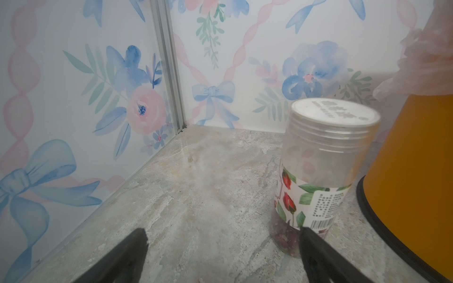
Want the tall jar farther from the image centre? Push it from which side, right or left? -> left
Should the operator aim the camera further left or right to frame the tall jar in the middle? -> right
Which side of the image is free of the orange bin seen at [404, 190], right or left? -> left
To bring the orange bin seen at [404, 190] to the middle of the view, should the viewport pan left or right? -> right
